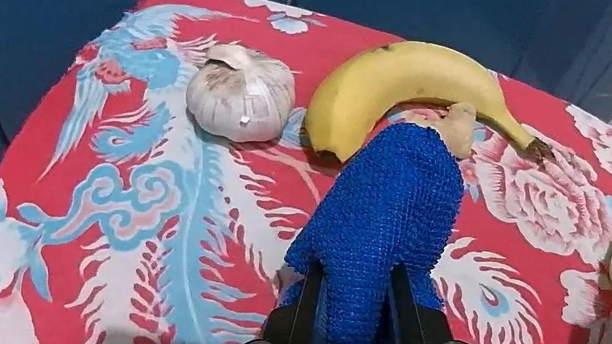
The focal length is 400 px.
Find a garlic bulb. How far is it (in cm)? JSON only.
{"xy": [241, 101], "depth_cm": 17.2}
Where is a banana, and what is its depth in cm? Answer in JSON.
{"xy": [402, 85], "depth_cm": 22.0}
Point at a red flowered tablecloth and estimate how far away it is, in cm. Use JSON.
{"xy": [115, 247], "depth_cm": 13.9}
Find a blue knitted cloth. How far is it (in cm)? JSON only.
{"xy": [380, 222], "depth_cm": 11.2}
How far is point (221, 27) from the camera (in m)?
0.25
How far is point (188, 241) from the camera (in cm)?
15.2
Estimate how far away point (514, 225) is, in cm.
20.9
